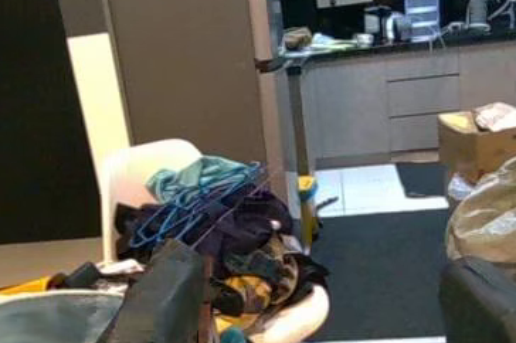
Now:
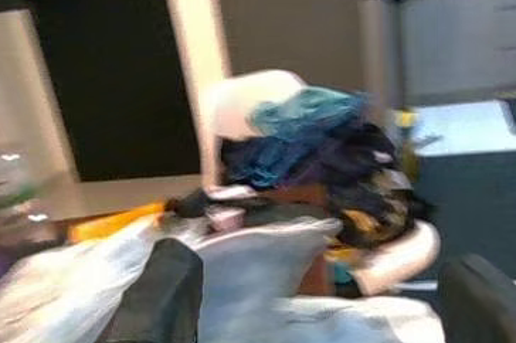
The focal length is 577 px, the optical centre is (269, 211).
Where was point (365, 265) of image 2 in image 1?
[258, 330]
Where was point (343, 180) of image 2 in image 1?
[238, 247]
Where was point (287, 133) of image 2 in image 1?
[182, 201]
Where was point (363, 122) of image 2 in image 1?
[257, 190]
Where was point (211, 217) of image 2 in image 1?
[101, 291]
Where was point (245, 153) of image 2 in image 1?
[142, 220]
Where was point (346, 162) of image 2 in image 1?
[240, 229]
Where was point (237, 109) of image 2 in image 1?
[135, 177]
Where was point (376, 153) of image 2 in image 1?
[268, 220]
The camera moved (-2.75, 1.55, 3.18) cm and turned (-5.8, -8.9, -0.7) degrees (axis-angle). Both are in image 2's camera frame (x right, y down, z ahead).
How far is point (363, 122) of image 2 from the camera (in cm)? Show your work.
Same point in image 1: (257, 190)
Lens distortion: small
With the camera's turn undone = (257, 190) rotated by (5.8, 8.9, 0.7) degrees = (348, 131)
Disparity in x = 348 - 363 = -15 px
Pixels from centre = 348 - 269 = 79 px
Depth = (focal length * move right - pixels from centre * move ahead) / disparity = (577 * (-2.75) - 79 * 3.18) / (-15) = (-1586.75 - 251.22) / (-15) = -1837.97 / (-15) = 122.5 cm
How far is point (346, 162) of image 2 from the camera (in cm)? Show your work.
Same point in image 1: (240, 229)
Lens distortion: small
With the camera's turn undone = (240, 229) rotated by (5.8, 8.9, 0.7) degrees = (330, 171)
Disparity in x = 330 - 346 = -16 px
Pixels from centre = 330 - 269 = 61 px
Depth = (focal length * move right - pixels from centre * move ahead) / disparity = (577 * (-2.75) - 61 * 3.18) / (-16) = (-1586.75 - 193.98) / (-16) = -1780.73 / (-16) = 111.3 cm
